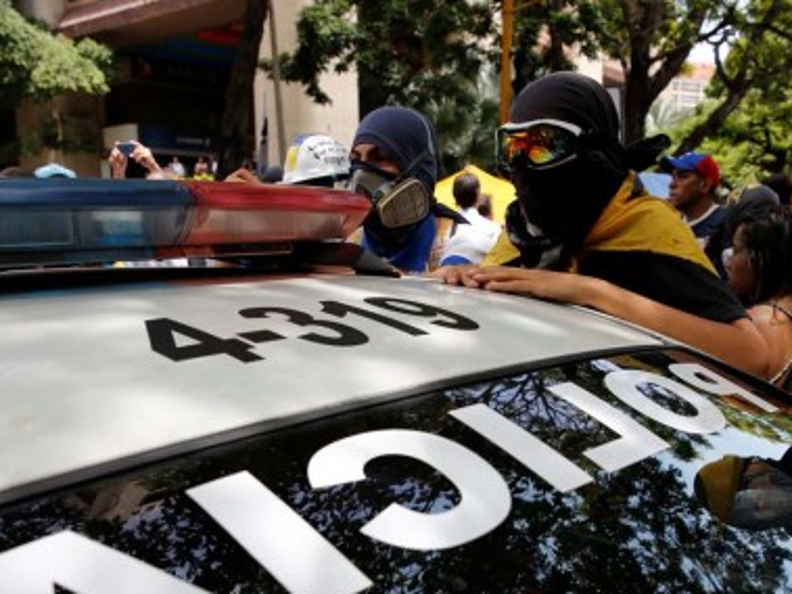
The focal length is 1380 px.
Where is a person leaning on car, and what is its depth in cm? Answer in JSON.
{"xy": [600, 226], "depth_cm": 214.3}
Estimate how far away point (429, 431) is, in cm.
134.3
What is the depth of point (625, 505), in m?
1.359
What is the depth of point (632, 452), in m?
1.411
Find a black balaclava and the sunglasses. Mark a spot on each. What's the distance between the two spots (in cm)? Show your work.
Black balaclava: at (573, 178), depth ≈ 214.2 cm
Sunglasses: at (536, 145), depth ≈ 214.9 cm
Offset in the image plane ≈ 7.9 cm
Depth offset = 214.9 - 214.2 = 0.7 cm
Distance = √(offset in the image plane² + depth offset²) = √(7.9² + 0.7²) = 7.9 cm
